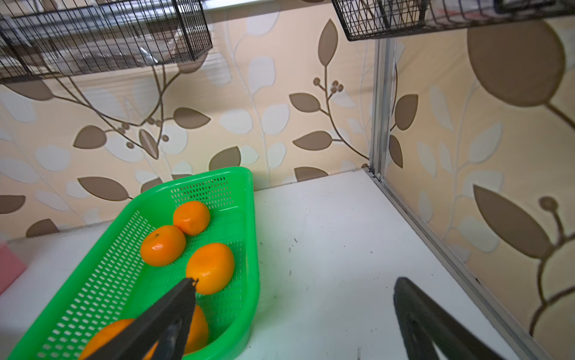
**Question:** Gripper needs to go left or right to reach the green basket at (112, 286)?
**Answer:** left

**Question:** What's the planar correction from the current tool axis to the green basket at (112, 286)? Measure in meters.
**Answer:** left: 0.296 metres / down: 0.210 metres

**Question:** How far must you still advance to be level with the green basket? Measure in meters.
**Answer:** 0.155 metres

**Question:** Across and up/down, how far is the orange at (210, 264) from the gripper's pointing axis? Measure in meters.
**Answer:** left: 0.135 metres / down: 0.177 metres

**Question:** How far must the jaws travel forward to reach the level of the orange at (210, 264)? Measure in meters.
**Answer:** 0.169 metres

